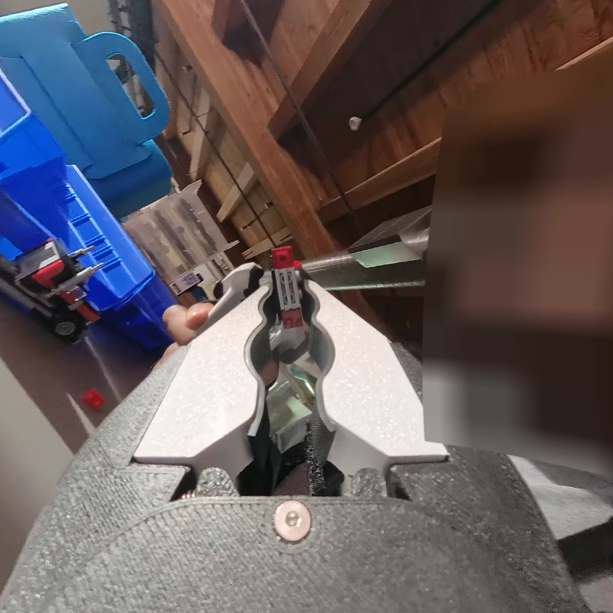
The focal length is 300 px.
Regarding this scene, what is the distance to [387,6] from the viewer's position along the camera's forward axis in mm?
2386

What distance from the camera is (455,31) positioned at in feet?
7.112

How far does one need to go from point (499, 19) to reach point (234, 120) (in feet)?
9.328

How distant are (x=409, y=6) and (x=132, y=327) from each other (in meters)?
3.010

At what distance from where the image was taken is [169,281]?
1719 millimetres

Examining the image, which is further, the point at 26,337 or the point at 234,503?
the point at 26,337

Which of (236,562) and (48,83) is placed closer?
(236,562)

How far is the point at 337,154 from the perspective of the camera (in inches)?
146.13

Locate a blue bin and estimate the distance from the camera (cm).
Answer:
[11, 177], 43.0 cm

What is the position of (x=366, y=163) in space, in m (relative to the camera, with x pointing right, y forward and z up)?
(0.660, 3.446, 1.568)

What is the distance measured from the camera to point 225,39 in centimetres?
371.5

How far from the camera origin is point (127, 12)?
454.8cm

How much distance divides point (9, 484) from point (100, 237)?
0.365 metres

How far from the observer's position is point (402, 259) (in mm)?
2397

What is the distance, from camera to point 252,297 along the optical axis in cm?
11.8

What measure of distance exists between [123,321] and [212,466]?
46.9cm

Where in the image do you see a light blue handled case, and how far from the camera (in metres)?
[87, 107], 0.553 metres

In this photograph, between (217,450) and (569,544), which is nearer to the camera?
(217,450)

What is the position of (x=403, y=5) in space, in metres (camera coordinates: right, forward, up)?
(0.697, 2.313, 2.176)

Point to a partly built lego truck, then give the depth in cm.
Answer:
(26, 276), 22.6 cm
